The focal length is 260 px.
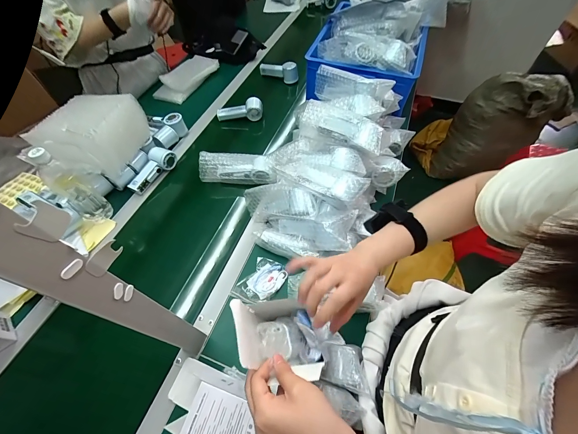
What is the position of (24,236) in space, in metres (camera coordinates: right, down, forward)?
(-0.179, 0.013, 0.179)

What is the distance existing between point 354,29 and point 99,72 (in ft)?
2.748

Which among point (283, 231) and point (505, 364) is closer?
point (505, 364)

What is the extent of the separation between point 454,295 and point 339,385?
242 millimetres

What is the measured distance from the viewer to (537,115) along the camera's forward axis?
1.231 meters

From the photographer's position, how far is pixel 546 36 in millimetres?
1437

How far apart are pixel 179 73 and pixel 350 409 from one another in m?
1.160

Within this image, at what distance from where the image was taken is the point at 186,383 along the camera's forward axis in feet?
1.543

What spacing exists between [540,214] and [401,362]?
253 millimetres

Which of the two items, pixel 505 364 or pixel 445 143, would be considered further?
pixel 445 143

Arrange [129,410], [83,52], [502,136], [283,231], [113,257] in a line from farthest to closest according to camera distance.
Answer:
[502,136], [129,410], [83,52], [283,231], [113,257]

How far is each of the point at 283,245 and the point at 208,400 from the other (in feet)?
0.998

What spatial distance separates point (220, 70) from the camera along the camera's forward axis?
107.4 centimetres

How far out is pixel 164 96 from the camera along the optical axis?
968mm

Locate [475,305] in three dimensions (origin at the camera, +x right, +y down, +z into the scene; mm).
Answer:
(167, 79, 236)

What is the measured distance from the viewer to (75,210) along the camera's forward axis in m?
0.645

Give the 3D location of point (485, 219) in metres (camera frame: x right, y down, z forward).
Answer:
(0.217, 0.003, 0.292)

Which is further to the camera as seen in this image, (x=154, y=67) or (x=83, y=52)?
(x=154, y=67)

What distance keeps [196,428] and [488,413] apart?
360mm

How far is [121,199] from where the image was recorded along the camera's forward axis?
74.1cm

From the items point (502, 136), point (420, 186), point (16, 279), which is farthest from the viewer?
point (420, 186)

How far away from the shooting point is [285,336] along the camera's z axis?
0.330 metres

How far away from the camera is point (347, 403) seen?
1.358 ft
